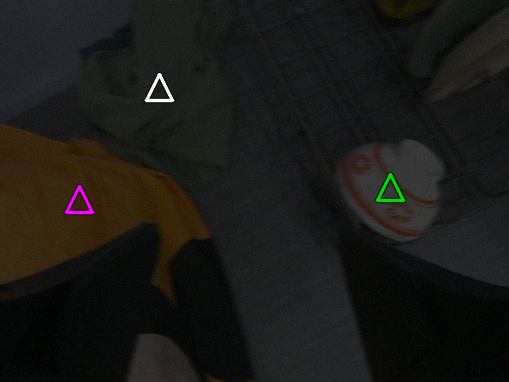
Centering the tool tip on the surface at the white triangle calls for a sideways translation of 0.11 metres to the left.
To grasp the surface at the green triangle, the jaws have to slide right.
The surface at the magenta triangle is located 0.20 metres from the end effector's fingertips.
